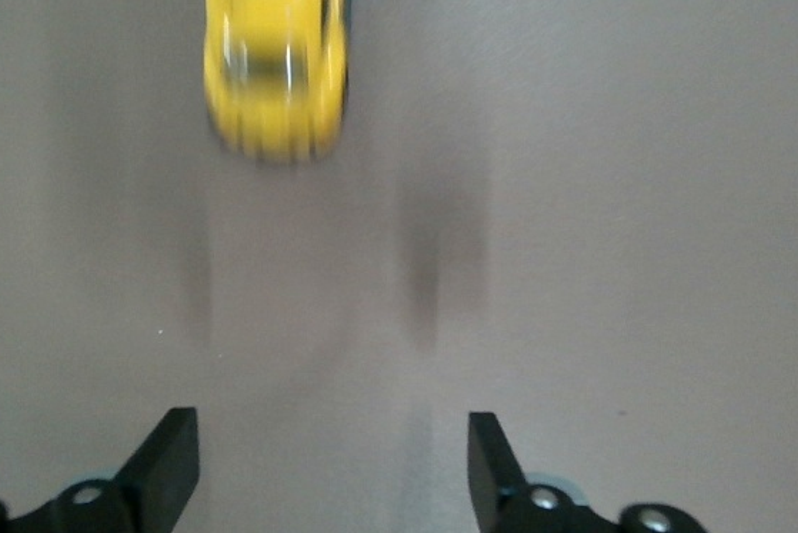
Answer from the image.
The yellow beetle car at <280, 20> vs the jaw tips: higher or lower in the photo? Higher.
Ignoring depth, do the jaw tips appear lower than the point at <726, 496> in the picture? No.
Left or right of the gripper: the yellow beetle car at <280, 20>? Left.
